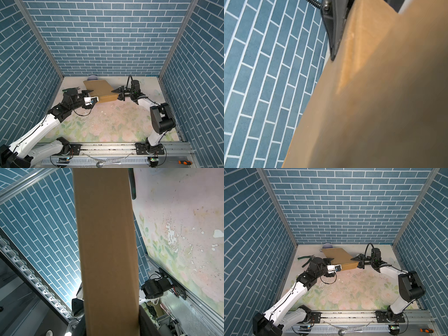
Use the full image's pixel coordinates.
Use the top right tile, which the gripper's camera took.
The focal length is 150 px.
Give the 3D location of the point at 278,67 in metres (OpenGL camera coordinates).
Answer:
(-0.223, 0.054, -0.585)

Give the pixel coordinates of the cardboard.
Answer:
(424, 115)

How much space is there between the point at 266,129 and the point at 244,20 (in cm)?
35.5

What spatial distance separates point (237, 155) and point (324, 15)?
48.5 centimetres

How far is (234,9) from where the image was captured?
520mm

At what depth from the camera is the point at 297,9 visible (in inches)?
27.18

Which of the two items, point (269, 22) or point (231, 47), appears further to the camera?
point (269, 22)

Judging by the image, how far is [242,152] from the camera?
448mm

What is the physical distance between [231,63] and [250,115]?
0.167m

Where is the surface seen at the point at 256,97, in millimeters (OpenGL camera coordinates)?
(-281, -46, -509)

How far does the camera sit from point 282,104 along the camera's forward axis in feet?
1.864

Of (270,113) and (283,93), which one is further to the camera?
(283,93)

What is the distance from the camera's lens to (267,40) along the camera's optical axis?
1.881 feet

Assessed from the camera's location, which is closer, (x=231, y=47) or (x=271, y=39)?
(x=231, y=47)

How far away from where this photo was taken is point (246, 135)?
0.466 metres

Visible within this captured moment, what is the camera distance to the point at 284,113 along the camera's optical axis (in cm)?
56.7

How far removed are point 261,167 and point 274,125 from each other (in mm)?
145

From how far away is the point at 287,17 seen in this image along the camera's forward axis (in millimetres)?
650
